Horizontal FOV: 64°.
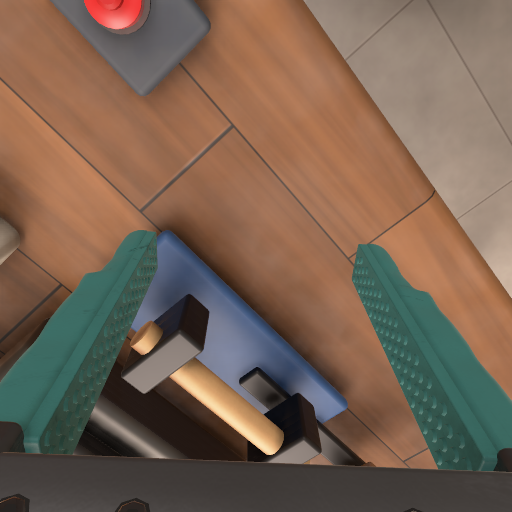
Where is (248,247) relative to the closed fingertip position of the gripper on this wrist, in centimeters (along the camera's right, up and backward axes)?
(-0.6, 0.6, -13.7)

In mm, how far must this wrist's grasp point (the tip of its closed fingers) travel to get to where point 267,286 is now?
154

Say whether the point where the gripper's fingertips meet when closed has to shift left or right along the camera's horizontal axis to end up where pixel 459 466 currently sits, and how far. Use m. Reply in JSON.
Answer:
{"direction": "right", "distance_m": 0.041}

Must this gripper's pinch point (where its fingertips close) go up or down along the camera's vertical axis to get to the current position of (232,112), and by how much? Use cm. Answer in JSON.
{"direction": "up", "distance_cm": 9.3}

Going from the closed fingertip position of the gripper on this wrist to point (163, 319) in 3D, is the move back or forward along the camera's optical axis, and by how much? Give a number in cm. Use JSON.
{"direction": "forward", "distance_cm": 10.7}

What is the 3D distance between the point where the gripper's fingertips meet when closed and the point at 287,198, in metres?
0.130

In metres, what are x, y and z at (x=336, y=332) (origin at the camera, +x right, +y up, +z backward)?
(0.067, -0.064, -0.339)

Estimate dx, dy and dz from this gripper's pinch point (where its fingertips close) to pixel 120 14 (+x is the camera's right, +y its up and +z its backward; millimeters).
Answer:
(-70, 125, -42)

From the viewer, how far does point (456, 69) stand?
3.315ft

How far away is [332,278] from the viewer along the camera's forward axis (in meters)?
0.318

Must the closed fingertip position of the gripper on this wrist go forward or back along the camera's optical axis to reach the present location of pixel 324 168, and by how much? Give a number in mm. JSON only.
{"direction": "forward", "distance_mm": 112}

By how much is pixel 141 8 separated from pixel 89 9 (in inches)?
1.04

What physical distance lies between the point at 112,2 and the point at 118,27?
14 mm

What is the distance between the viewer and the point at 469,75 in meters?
1.017

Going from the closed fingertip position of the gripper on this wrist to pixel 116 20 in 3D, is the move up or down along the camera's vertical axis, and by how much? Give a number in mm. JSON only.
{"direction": "up", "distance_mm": 123}

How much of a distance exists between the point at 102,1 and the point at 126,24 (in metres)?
0.015

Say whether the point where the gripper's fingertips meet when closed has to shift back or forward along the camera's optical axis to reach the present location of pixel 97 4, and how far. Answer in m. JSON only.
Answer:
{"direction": "forward", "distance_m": 0.040}

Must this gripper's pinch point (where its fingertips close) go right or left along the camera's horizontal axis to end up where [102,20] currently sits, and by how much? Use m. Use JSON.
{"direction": "left", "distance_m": 0.081}

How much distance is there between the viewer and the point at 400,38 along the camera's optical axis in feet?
3.214

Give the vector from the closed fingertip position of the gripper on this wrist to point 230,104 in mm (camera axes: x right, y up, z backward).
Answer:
(-17, 97, -94)
